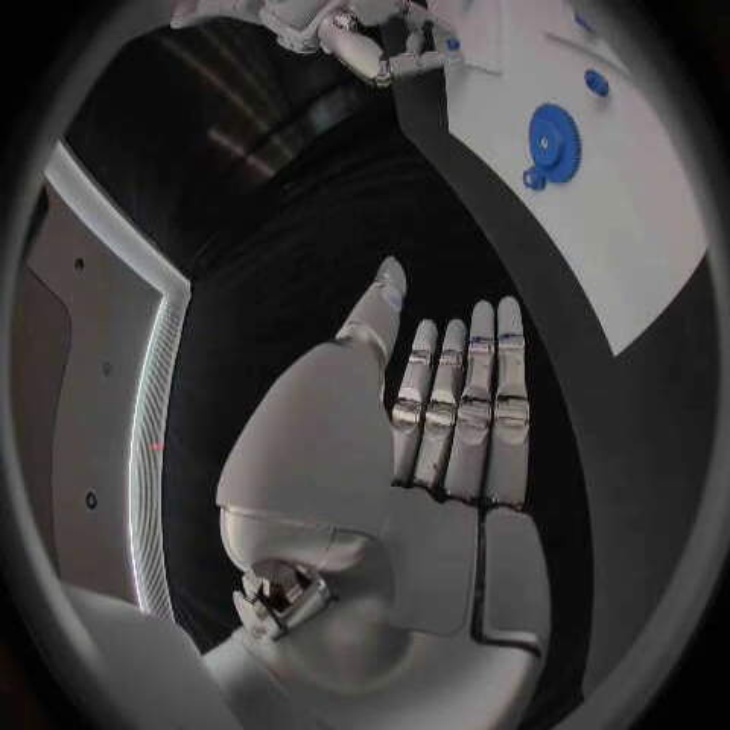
Operator: Distance of the surface at x=183, y=352 from the lens (centimeters)?
Robot: 124.0
Operator: Is the surface at x=250, y=315 farther from the camera than the surface at x=259, y=245?
Robot: no
Operator: Tell me the distance from the viewpoint to the surface at x=259, y=279. I need it in centimeters.
Robot: 109.3
